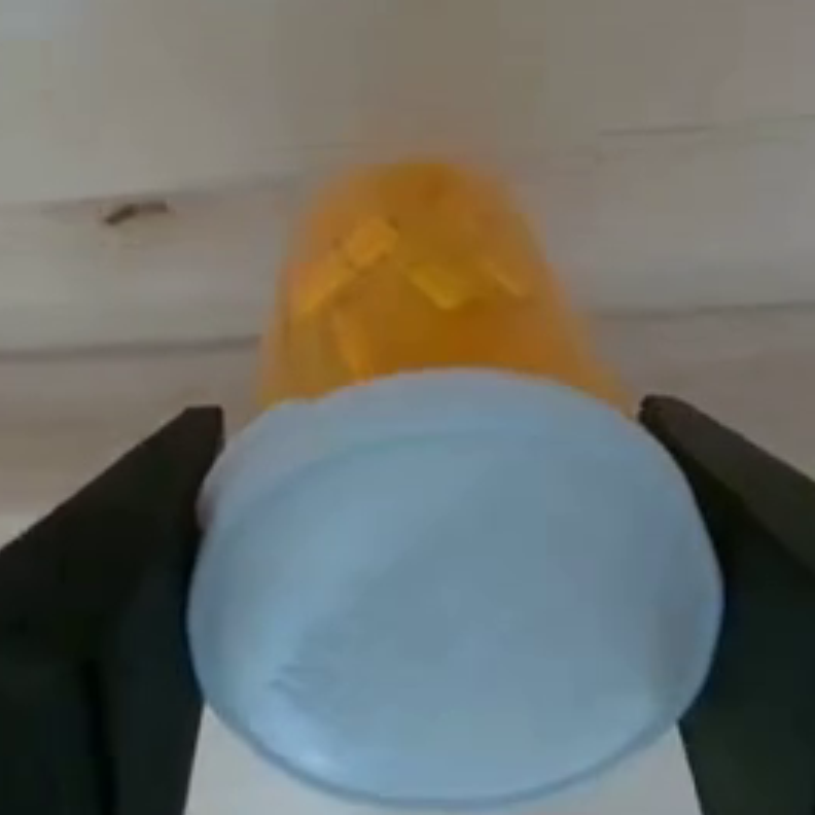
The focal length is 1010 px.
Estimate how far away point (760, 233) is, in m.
0.155
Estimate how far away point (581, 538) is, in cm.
7.8
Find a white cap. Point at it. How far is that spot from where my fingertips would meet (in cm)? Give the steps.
Where the fingertips would meet: pixel (412, 453), depth ≈ 10.9 cm
White cap: pixel (461, 597), depth ≈ 8.0 cm
Ahead = object depth - fingertip depth = 8.0 - 10.9 = -2.9 cm
Right of the fingertips ≈ 0.1 cm
Down from the fingertips ≈ 0.7 cm
Straight-line distance = √(ahead² + right² + down²) = √((-2.9)² + 0.1² + 0.7²) = 3.0 cm
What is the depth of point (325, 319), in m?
0.108
